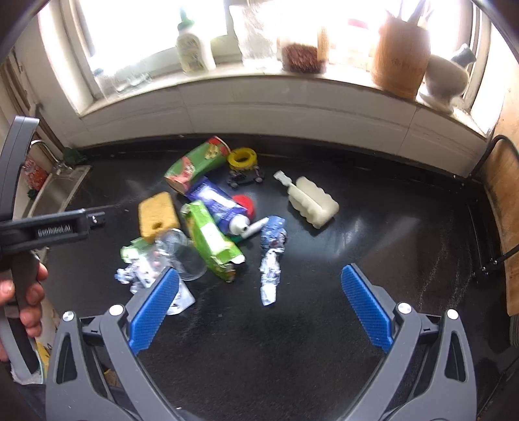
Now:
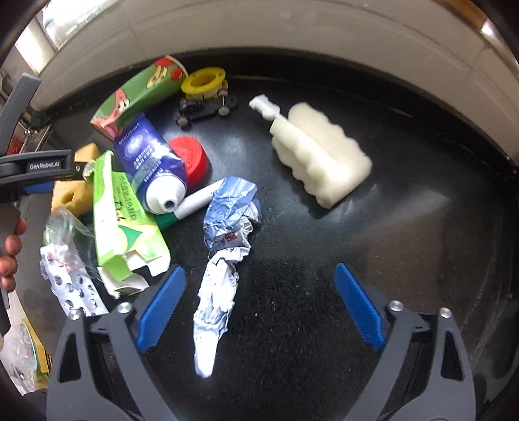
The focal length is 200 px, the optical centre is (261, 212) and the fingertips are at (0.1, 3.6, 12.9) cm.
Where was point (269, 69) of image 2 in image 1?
[280, 151]
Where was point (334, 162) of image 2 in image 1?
[320, 206]
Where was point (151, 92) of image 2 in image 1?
[210, 163]
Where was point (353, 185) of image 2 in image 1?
[330, 216]
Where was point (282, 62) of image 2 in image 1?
[288, 147]
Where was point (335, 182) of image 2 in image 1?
[321, 215]
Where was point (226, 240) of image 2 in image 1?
[273, 244]
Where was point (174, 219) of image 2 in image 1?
[241, 238]
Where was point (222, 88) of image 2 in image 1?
[255, 164]
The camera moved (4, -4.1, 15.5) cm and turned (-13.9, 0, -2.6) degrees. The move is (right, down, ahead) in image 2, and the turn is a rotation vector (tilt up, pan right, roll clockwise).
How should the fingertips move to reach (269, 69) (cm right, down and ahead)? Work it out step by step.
Match in image 1: (280, 151)
Lens distortion: too large to triangulate
Estimated depth ≈ 18.9 cm
Right of the camera ≈ 0.9 cm
Down from the camera ≈ -16.7 cm
Offset = (right, down, depth) - fingertips = (0.9, -16.7, 18.9) - (0.1, 3.6, 12.9) = (0.8, -20.3, 6.0) cm
Would closing now pinch that exact spot? no
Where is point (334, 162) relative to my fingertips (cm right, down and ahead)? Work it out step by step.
Match in image 1: (320, 206)
Lens distortion: small
With the camera's turn undone = (320, 206) rotated by (13.9, 0, 2.6) degrees = (323, 159)
Parallax in x = 323 - 334 = -11 px
Pixels from centre = 323 - 261 = 62 px
Depth = (focal length * move right - pixels from centre * move ahead) / parallax = (200 * 4 - 62 * 15.5) / (-11) = (800 - 961) / (-11) = -161 / (-11) = 14.6 cm
Right of the camera ≈ 5.8 cm
Down from the camera ≈ -3.9 cm
Offset = (right, down, depth) - fingertips = (5.8, -3.9, 14.6) - (0.1, 3.6, 12.9) = (5.7, -7.5, 1.7) cm
Would closing now pinch that exact spot? no
